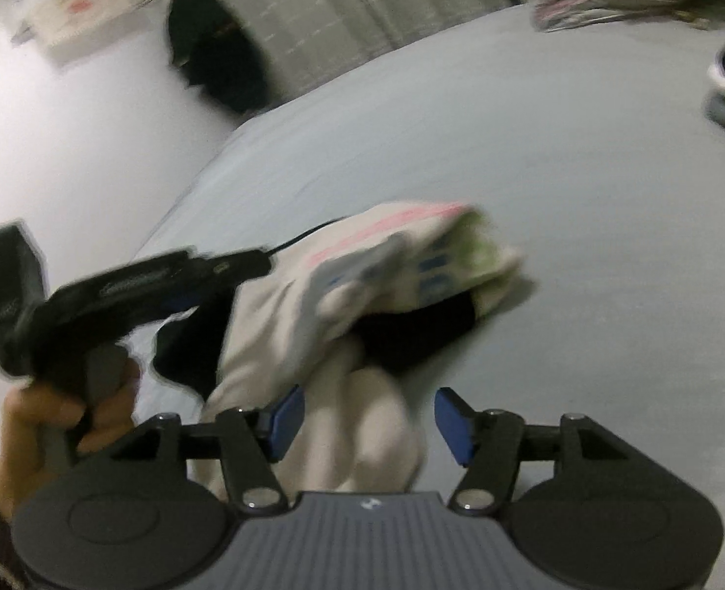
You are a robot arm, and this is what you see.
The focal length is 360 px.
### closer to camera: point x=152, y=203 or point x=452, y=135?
Point x=452, y=135.

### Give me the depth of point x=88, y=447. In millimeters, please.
131 mm.

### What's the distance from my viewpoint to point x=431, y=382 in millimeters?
208 mm.

